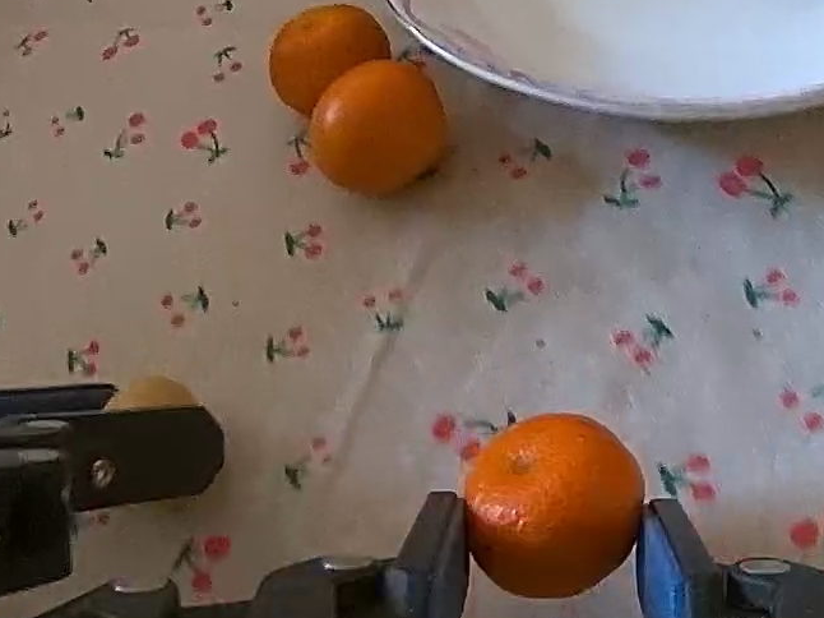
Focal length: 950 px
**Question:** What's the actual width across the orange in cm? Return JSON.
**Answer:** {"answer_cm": 2.5}

